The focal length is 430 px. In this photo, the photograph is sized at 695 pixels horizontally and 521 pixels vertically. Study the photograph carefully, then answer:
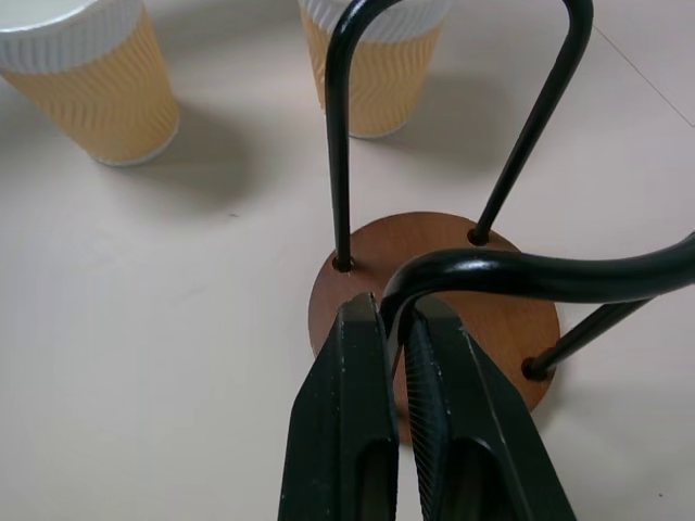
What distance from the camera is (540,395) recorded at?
0.17 m

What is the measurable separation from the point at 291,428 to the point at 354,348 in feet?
0.05

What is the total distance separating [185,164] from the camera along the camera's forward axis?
0.771 feet

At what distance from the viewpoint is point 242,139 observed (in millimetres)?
240

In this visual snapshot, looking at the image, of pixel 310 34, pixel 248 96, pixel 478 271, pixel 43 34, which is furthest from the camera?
pixel 248 96

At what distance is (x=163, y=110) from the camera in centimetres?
21.4

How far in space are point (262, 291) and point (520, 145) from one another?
0.426ft

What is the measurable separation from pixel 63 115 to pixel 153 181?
0.05 m

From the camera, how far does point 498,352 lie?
17.0 centimetres

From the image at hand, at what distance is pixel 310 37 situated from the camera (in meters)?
0.20

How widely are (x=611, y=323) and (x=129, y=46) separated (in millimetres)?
203

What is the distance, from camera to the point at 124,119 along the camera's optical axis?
201 millimetres

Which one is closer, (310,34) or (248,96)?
(310,34)

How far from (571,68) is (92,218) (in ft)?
0.74

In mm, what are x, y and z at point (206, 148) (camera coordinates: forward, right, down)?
(238, -75, -63)

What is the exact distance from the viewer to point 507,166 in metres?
0.14

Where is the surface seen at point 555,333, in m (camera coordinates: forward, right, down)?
(0.179, 0.090, 0.031)

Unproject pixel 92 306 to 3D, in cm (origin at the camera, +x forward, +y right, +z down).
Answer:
(20.7, -12.1, 2.2)

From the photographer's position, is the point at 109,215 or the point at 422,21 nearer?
the point at 422,21

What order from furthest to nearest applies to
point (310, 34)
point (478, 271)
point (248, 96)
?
point (248, 96)
point (310, 34)
point (478, 271)

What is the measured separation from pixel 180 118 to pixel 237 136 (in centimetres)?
3.5

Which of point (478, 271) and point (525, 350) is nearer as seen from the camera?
point (478, 271)

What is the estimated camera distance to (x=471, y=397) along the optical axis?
0.06 m
